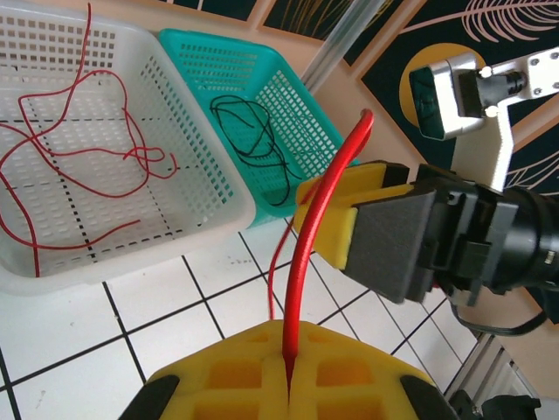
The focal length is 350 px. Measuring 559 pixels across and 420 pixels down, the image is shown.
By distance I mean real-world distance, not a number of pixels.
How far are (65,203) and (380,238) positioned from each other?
0.378 metres

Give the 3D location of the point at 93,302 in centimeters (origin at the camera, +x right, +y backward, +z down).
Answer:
(-19.5, -36.2, 9.5)

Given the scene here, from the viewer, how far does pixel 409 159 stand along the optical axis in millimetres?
793

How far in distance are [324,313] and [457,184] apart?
1.280 ft

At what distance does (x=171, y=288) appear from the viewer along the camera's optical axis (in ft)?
1.364

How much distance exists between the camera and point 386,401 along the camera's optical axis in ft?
0.188

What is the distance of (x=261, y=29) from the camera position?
70.2 centimetres

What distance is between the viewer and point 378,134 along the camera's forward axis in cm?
83.4

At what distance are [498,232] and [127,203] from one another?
1.339 ft

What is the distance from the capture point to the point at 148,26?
565 millimetres

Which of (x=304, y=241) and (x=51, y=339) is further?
(x=51, y=339)

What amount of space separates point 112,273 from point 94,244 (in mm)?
126

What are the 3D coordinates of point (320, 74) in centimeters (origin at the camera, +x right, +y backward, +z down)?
(11.0, -89.8, -35.7)

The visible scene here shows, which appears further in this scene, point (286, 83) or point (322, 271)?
point (286, 83)

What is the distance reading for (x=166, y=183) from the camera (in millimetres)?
486

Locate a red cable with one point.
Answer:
[307, 254]

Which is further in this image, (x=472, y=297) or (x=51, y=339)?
(x=51, y=339)

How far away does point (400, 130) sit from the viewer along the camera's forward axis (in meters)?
0.795
